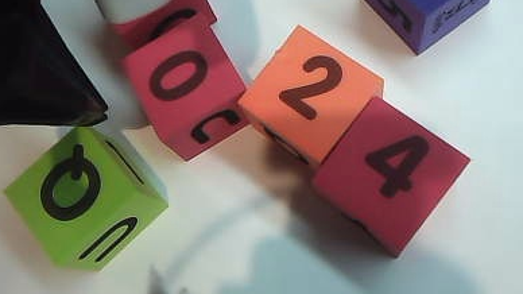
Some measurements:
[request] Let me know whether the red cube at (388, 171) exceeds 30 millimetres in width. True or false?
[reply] true
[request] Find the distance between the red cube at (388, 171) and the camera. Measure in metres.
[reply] I'd estimate 0.274 metres.
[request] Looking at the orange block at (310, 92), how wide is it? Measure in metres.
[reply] That'd be about 0.049 metres.
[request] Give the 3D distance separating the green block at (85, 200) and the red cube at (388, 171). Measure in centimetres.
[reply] Roughly 14.4 centimetres in a straight line.
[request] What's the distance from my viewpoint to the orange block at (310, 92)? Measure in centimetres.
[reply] The depth is 29.3 centimetres.
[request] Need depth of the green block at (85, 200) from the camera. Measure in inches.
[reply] 11.7 inches or so.
